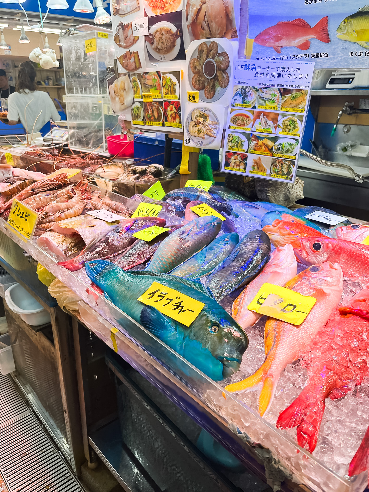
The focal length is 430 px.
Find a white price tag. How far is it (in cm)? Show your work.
Location: (325, 218)
Edges: (305, 215), (346, 219)
Span in pixels = √((346 − 305)² + (219 − 215)²) = 41 px
Real span ≈ 12.9 cm
Depth = focal length × real span ÷ span in pixels = 430 × 12.9 ÷ 41 = 135.3 cm
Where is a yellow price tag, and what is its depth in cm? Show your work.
Location: (282, 303)
Edges: (253, 298), (311, 309)
Span in pixels = √((311 − 253)² + (309 − 298)²) = 59 px
Real span ≈ 11.9 cm
Depth = focal length × real span ÷ span in pixels = 430 × 11.9 ÷ 59 = 86.7 cm
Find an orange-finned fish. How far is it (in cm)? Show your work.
Location: (294, 335)
Edges: (259, 412), (336, 263)
Span in pixels = √((336 − 259)² + (412 − 263)²) = 168 px
Real span ≈ 32.5 cm
Depth = focal length × real span ÷ span in pixels = 430 × 32.5 ÷ 168 = 83.2 cm
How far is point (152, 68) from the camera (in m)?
1.793
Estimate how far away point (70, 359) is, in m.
1.364
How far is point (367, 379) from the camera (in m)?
0.788
